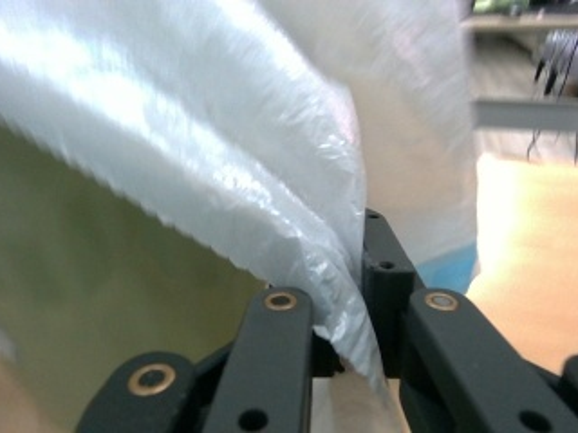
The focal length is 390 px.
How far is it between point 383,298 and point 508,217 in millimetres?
363

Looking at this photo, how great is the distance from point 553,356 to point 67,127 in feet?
0.920

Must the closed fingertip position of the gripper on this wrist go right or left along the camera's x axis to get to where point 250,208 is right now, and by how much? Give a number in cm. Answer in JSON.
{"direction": "left", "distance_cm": 2.1}

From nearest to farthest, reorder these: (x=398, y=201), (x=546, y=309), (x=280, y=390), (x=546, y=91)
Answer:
(x=280, y=390) → (x=398, y=201) → (x=546, y=309) → (x=546, y=91)

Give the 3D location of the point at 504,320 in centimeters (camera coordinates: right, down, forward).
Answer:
(14.9, 7.2, 26.4)

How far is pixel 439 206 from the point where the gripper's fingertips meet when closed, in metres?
0.077

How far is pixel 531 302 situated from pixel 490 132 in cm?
253.0

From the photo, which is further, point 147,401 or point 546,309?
point 546,309

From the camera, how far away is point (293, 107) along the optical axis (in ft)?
0.337

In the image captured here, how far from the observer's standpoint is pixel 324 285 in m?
0.083

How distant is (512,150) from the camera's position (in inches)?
86.05

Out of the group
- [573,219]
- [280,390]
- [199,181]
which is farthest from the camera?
[573,219]

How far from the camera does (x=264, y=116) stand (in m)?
0.101

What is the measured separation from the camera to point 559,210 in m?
0.394

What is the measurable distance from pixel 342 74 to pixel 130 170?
91mm

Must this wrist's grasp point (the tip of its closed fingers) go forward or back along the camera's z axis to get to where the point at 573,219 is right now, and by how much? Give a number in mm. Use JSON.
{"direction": "forward", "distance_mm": 264}

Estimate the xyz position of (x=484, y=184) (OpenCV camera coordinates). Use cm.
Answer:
(23.0, -3.7, 45.1)

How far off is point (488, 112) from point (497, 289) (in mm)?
1741

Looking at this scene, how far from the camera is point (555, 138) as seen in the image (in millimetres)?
2306

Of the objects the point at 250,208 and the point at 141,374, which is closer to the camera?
the point at 141,374

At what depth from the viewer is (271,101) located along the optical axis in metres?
0.102

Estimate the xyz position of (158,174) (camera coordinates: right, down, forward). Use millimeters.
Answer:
(-28, -9, 85)

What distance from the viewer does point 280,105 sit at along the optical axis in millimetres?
102

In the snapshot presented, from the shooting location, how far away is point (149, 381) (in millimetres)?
54

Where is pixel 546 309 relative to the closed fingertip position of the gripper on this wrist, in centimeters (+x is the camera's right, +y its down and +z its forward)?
(17.0, 6.0, 15.9)
